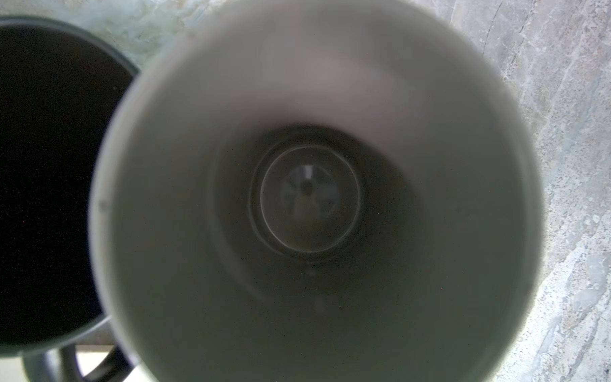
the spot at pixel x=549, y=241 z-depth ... 17.0 cm.
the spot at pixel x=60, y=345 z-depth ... 7.0 cm.
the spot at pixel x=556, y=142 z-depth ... 17.3 cm.
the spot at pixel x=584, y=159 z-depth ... 17.3 cm.
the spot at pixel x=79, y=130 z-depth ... 10.6 cm.
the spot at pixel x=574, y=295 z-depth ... 16.9 cm.
